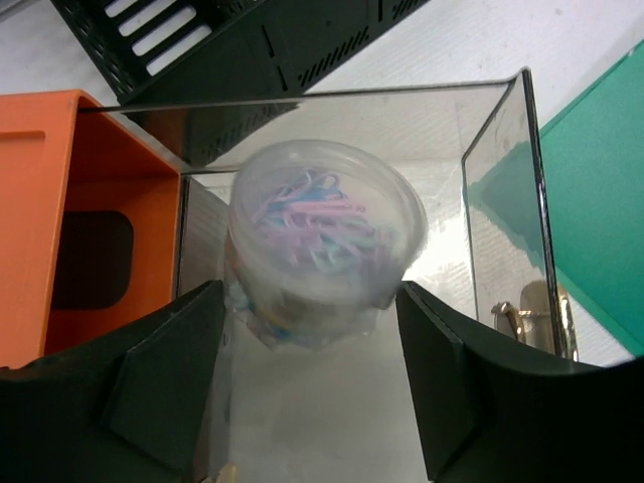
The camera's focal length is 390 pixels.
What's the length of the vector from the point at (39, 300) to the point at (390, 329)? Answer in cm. Approximately 18.3 centimeters
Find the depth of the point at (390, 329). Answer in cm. Approximately 24.2 centimeters
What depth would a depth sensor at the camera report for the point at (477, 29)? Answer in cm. Approximately 27.5 centimeters
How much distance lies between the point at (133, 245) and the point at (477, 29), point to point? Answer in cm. Approximately 26.6 centimeters
